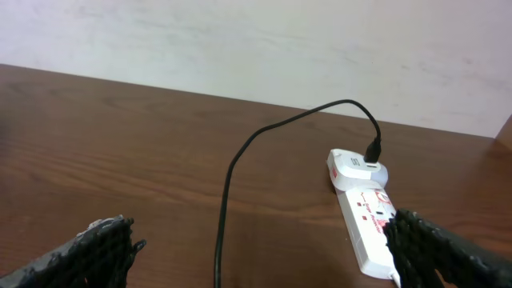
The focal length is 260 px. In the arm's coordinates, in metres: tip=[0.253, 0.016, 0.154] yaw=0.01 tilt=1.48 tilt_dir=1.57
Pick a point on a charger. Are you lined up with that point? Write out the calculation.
Charger: at (358, 176)
Where the gripper would land if lowered vertically: below the picture
Offset right in the picture ≈ 0.142 m
Offset up in the picture ≈ 0.196 m
Picture right, in the arm's axes = (cos(yaw), sin(yaw)) = (cos(0.01), sin(0.01)) = (1.000, 0.010)
Picture up, in the arm's axes = (-sin(yaw), cos(yaw)) = (-0.010, 1.000)
Move = offset right * picture right + offset up * picture up = 0.142 * (1.000, 0.010) + 0.196 * (-0.010, 1.000) = (0.140, 0.197) m
Target = tip + move = (0.253, 0.016) + (0.140, 0.197) = (0.393, 0.213) m
Length of the move = sqrt(0.140^2 + 0.197^2) = 0.242 m
Lined up (within 0.02 m)? 0.242 >= 0.02, so no
